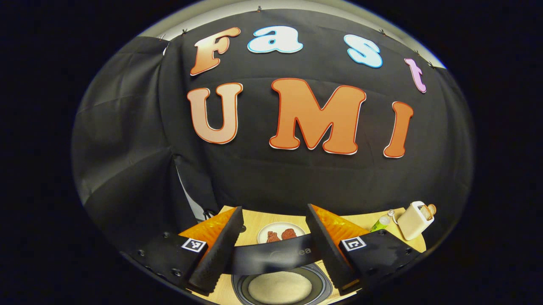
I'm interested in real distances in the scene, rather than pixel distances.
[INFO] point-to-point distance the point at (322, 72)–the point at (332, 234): 0.57 metres
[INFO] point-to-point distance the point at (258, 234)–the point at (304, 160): 0.41 metres
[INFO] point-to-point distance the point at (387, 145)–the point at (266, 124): 0.58 metres
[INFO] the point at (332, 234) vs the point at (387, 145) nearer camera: the point at (332, 234)
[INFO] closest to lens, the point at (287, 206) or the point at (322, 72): the point at (322, 72)
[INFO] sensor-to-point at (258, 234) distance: 0.47 metres
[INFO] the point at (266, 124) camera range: 0.52 metres
